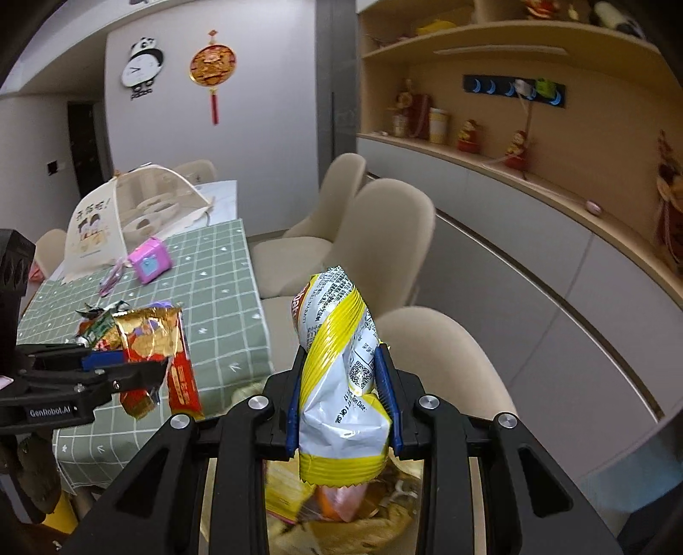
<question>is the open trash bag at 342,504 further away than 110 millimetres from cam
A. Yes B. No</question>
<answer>A. Yes</answer>
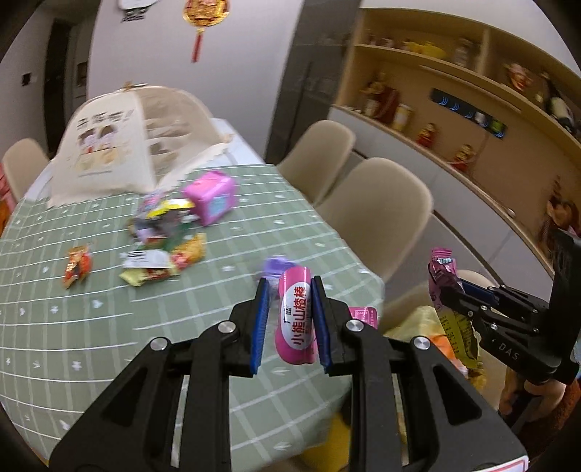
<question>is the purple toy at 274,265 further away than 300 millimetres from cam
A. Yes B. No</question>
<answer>A. Yes</answer>
